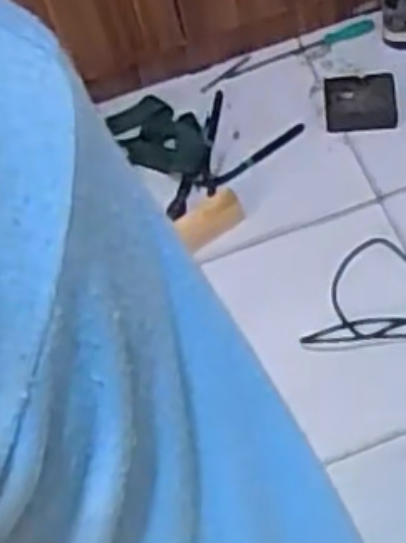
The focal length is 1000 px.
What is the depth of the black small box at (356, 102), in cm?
168.7
